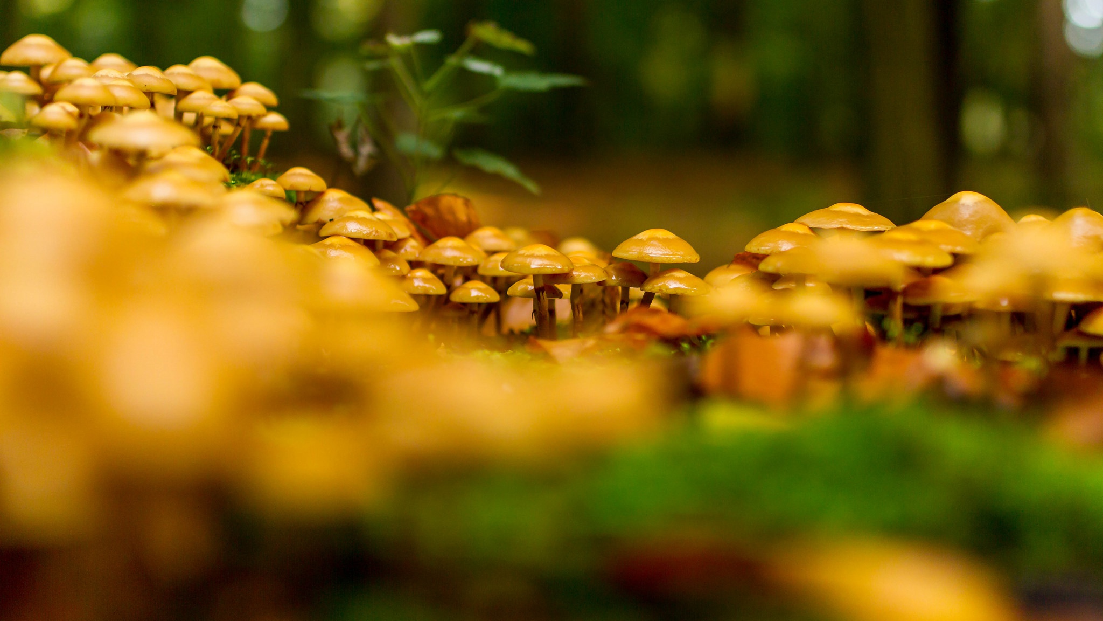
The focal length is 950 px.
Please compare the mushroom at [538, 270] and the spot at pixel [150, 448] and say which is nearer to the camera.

the spot at pixel [150, 448]

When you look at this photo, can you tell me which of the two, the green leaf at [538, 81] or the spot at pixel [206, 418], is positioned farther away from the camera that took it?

the green leaf at [538, 81]

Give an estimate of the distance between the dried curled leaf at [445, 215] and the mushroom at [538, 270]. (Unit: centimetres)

~12.6 centimetres

